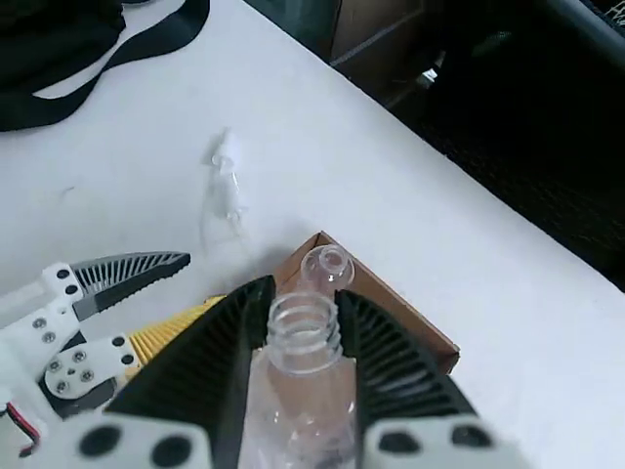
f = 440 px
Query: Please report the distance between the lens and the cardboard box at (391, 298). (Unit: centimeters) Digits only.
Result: 40.5
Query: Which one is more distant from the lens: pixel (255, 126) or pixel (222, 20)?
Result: pixel (222, 20)
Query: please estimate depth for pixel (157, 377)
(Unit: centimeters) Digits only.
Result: 9.4
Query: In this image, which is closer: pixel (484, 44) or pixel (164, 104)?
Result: pixel (164, 104)
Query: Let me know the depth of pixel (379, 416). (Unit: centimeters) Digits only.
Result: 8.5
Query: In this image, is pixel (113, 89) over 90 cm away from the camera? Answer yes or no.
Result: no
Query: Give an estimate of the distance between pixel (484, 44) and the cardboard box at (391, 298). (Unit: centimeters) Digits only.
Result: 43.0
